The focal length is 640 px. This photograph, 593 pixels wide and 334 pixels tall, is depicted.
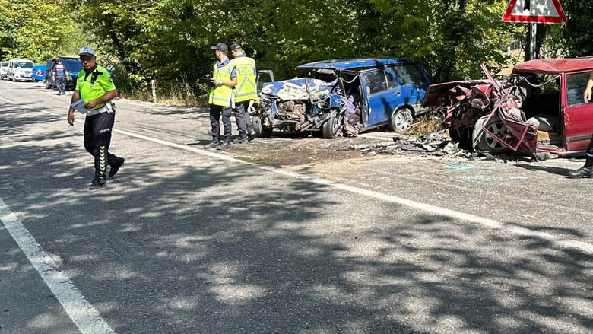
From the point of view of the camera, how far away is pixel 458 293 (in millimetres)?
4195

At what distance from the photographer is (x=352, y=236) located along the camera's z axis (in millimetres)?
5697

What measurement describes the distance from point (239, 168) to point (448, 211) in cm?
409

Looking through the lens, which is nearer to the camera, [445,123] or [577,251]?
[577,251]

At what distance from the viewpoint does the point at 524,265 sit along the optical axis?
4633 mm

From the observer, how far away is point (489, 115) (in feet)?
31.1

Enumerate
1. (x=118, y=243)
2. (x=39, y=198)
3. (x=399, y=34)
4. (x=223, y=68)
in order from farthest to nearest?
(x=399, y=34), (x=223, y=68), (x=39, y=198), (x=118, y=243)

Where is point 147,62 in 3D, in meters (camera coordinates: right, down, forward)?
(-6.50, -4.55, 28.70)

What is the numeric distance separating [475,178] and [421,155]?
2.17 m

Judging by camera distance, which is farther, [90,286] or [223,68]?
[223,68]

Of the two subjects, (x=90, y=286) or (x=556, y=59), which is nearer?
(x=90, y=286)

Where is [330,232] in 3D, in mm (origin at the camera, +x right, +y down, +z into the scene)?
(315, 604, 5865)

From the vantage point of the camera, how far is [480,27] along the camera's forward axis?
14.0 metres

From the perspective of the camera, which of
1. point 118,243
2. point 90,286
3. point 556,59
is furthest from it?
point 556,59

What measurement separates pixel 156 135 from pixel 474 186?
8566 mm

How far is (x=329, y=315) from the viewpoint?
157 inches

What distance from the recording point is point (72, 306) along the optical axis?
444 centimetres

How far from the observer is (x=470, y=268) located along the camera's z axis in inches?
183

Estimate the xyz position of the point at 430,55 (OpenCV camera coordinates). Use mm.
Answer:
(3151, -2618, 14846)

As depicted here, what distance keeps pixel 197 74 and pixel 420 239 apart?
76.9 feet

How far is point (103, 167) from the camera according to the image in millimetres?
8895

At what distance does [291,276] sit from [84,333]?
4.86 ft

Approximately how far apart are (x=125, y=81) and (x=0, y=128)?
54.2 ft
